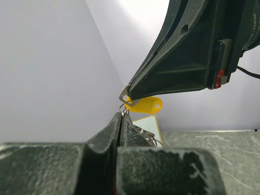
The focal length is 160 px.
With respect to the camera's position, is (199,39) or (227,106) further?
(227,106)

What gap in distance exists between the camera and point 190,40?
0.145 m

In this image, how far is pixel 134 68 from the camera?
91.5cm

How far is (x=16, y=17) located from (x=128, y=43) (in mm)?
503

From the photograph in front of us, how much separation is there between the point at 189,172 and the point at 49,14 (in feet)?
2.935

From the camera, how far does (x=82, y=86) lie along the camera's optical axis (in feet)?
2.695

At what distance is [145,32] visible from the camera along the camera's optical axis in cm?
78.0

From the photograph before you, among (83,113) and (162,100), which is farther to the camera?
(162,100)

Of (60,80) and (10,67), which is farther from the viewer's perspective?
(60,80)

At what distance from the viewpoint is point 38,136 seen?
0.648 m

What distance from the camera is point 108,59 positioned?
964 mm

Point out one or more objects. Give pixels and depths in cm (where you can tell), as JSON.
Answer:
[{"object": "yellow-headed key", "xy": [145, 105], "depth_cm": 18.8}, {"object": "keyring", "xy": [123, 108]}]

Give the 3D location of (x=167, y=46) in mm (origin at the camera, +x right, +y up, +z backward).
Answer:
(35, 47, -144)

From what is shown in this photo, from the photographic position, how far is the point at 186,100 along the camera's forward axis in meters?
0.815

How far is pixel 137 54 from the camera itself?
0.860 m

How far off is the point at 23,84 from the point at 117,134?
2.239 ft

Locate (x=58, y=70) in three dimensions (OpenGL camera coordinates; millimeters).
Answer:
(-331, 130, -740)

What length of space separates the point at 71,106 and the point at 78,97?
0.053m
